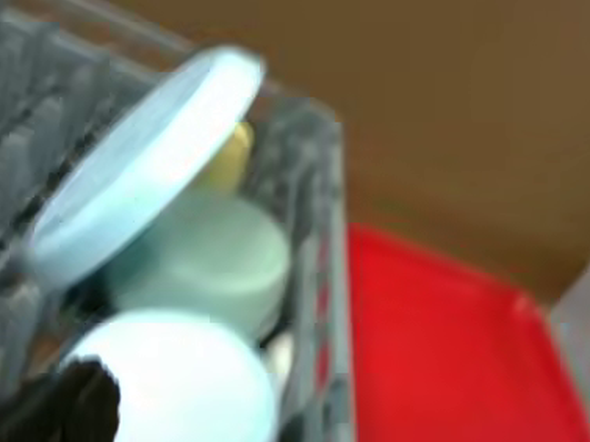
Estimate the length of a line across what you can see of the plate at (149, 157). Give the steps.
Physical size ≈ 16.0 cm
Edges: (34, 272), (250, 55)
Apparent size = sqrt((250 - 34)^2 + (272 - 55)^2) = 306 px
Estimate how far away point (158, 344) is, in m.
0.237
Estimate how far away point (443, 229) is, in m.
0.677
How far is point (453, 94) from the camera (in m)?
0.663
